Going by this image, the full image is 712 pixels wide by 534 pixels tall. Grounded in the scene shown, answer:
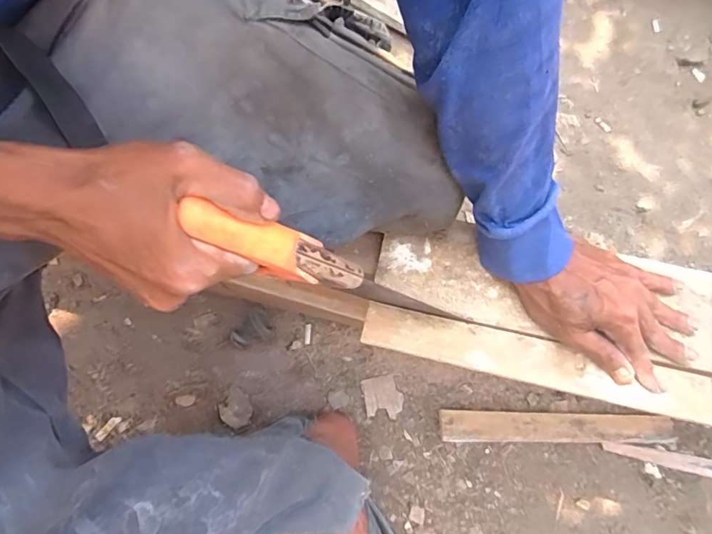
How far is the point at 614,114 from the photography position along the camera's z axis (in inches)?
34.16

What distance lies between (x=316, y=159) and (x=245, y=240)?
0.412 feet

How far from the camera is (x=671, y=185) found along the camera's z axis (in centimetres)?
82.9

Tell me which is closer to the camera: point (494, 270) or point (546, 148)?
point (546, 148)

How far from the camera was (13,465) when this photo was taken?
33.5 centimetres

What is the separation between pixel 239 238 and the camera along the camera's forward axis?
29.7cm

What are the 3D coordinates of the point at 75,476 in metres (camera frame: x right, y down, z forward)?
(-0.190, 0.142, 0.357)

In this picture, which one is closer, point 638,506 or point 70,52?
point 70,52

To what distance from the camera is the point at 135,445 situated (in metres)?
0.428

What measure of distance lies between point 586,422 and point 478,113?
55.2 centimetres

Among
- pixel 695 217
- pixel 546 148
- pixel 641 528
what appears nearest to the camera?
pixel 546 148

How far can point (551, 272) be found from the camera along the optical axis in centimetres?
41.6

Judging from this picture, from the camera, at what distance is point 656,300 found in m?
0.437

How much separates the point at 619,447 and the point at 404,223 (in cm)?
52.2

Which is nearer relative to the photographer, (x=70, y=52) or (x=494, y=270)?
(x=70, y=52)

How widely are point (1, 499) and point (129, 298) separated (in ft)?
1.546

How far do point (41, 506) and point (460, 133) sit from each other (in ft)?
1.183

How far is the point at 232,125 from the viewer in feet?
1.310

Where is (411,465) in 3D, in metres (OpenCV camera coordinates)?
(0.079, 0.271, 0.695)

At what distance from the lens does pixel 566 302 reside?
413mm

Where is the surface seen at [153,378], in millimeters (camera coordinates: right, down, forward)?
(-287, 157, 733)

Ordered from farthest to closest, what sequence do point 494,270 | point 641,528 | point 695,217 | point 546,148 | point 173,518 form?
point 695,217 → point 641,528 → point 494,270 → point 173,518 → point 546,148

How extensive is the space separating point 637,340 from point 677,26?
0.806 m
